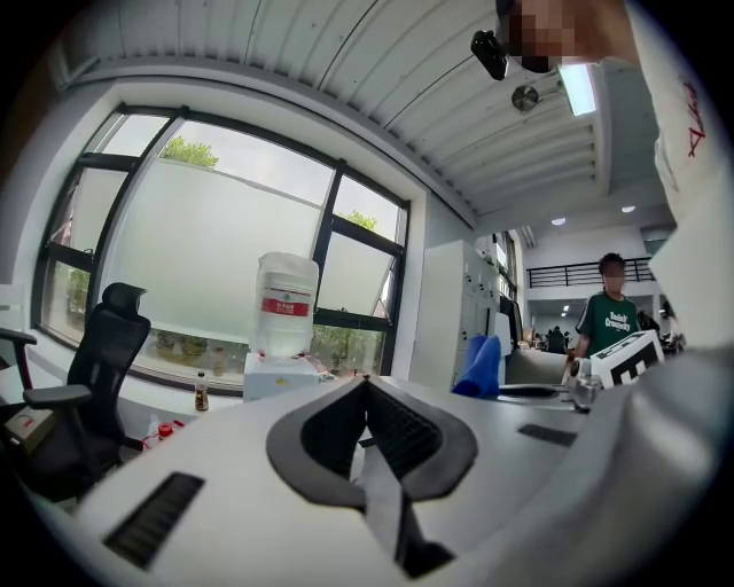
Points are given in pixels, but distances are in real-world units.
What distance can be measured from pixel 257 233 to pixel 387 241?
1.22 meters

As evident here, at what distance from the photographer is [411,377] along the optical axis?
143.5cm

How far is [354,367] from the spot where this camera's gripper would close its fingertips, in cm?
173.6

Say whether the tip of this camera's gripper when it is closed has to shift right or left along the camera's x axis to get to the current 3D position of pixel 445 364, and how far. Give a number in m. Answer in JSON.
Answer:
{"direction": "right", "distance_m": 0.601}

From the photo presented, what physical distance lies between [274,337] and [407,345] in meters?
1.24

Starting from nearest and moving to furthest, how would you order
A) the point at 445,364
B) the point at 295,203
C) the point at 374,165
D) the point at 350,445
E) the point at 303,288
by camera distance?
1. the point at 350,445
2. the point at 303,288
3. the point at 445,364
4. the point at 295,203
5. the point at 374,165

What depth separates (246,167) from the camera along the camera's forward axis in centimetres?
107.8

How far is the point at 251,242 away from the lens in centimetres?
113.9

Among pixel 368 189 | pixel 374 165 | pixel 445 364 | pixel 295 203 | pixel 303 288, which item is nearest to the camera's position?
pixel 303 288

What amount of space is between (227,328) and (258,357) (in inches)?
24.13

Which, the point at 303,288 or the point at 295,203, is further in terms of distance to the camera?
the point at 295,203

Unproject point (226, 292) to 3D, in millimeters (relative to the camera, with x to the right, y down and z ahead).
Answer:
(-997, -3, 1039)

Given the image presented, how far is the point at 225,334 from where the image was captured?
3.349 ft

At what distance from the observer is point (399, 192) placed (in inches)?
72.51

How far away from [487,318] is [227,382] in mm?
2365

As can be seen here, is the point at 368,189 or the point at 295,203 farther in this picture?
the point at 368,189

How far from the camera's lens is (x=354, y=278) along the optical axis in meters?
1.63

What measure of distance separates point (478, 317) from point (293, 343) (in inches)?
59.43

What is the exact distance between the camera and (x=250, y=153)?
1.09 m

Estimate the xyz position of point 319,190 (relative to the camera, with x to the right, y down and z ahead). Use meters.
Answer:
(-0.434, -0.957, 1.443)

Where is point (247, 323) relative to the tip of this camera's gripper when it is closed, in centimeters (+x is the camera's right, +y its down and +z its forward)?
(-87.7, 17.1, 100.0)

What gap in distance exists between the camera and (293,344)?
66.6 cm

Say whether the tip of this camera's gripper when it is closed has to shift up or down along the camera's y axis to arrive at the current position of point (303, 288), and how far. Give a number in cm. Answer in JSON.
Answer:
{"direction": "up", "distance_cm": 7.4}

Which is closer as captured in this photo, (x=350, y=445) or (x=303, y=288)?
(x=350, y=445)

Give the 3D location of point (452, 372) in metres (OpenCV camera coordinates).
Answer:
(0.642, 0.587, 1.140)

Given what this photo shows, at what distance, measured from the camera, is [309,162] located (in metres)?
1.39

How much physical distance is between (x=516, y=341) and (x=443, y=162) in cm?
266.1
